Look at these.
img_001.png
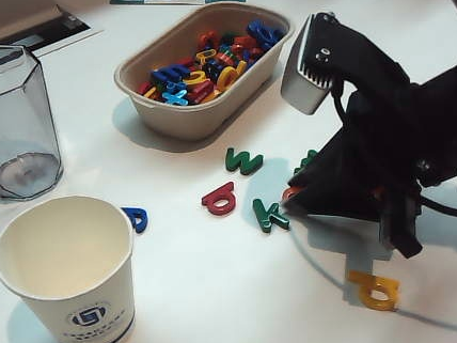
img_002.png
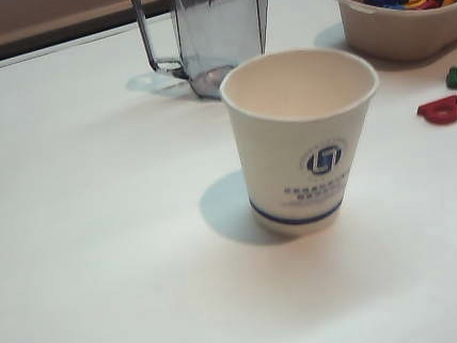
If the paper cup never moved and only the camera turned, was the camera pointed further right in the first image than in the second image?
yes
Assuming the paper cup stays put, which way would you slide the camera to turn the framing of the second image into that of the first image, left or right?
right
